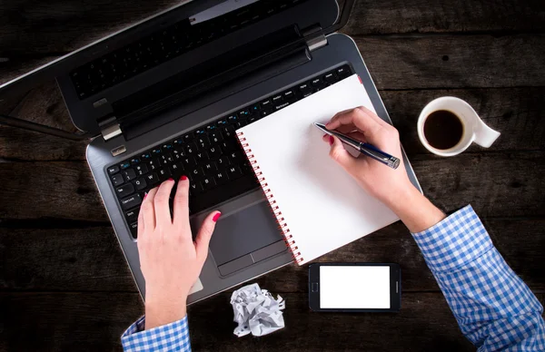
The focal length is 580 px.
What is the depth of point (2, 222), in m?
0.884
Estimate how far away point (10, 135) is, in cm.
87.8
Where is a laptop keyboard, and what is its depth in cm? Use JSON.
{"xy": [206, 155], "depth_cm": 78.3}
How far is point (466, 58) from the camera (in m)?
0.842
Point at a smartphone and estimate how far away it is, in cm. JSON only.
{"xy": [354, 287], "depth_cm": 84.0}
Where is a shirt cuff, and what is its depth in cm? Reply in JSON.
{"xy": [454, 240], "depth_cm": 73.7}
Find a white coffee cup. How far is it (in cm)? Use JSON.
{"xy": [467, 122], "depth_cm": 78.4}
